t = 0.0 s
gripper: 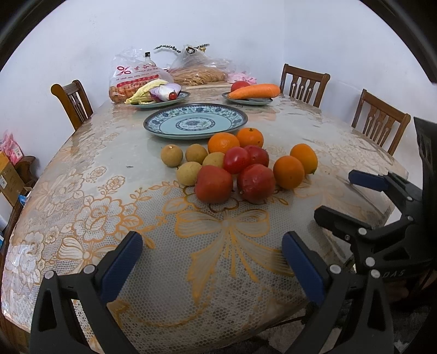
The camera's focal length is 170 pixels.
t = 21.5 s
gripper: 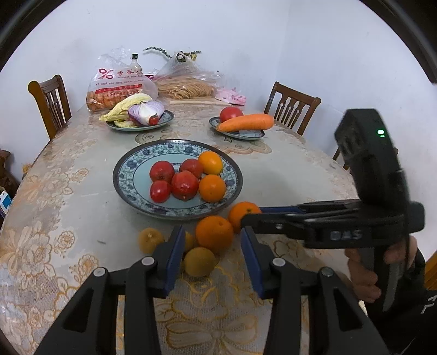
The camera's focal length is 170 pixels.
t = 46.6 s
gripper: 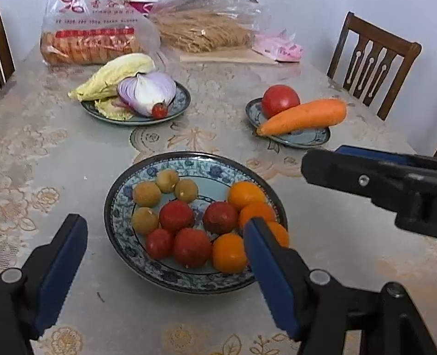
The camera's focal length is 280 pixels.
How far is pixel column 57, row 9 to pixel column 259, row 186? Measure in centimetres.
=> 55.9 centimeters
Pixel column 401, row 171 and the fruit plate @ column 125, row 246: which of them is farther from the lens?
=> the fruit plate @ column 125, row 246
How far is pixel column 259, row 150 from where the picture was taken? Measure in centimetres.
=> 39.2 centimeters
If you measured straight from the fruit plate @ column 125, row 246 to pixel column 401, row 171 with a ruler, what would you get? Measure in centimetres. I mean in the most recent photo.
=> 20.8 centimeters
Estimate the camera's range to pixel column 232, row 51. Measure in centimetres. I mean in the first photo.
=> 104.1 centimeters
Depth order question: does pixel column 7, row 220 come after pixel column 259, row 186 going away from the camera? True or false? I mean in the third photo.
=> false
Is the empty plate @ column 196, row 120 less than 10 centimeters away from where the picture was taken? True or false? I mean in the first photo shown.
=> false
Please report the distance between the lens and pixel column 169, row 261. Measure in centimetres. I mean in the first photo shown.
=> 10.4 centimeters
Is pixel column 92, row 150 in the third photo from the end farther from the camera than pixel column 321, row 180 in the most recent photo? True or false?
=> true
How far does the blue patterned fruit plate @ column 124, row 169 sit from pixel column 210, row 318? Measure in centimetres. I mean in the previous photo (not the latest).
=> 20.5 centimeters
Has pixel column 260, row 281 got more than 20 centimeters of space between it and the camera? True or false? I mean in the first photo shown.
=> false
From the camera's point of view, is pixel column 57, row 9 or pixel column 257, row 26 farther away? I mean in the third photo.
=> pixel column 257, row 26
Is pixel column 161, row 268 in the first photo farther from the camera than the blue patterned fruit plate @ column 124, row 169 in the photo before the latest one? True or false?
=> false
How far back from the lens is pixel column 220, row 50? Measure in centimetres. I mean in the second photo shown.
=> 97.8 centimeters
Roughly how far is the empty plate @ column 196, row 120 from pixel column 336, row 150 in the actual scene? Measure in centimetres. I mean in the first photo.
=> 26.2 centimeters
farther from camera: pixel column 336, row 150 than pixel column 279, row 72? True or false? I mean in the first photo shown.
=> false
